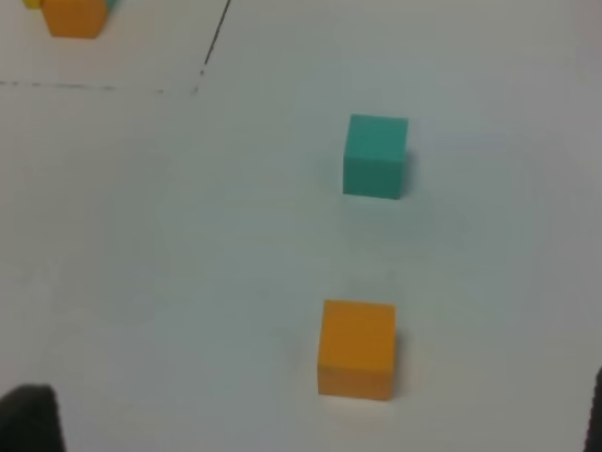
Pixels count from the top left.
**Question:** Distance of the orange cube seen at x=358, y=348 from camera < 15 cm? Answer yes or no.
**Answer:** no

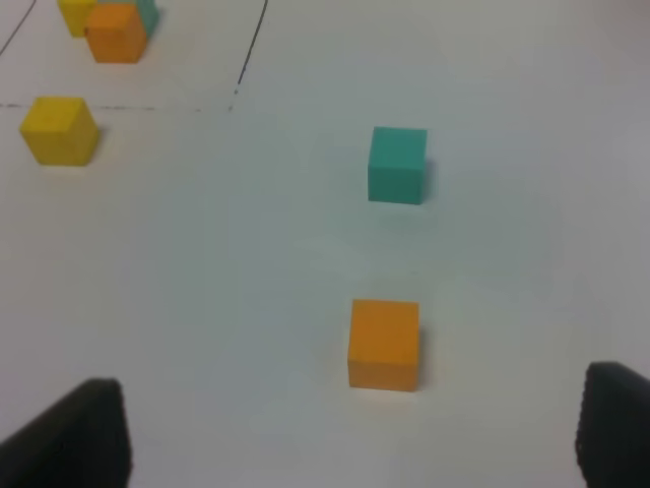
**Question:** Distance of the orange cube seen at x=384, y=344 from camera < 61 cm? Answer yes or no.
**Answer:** yes

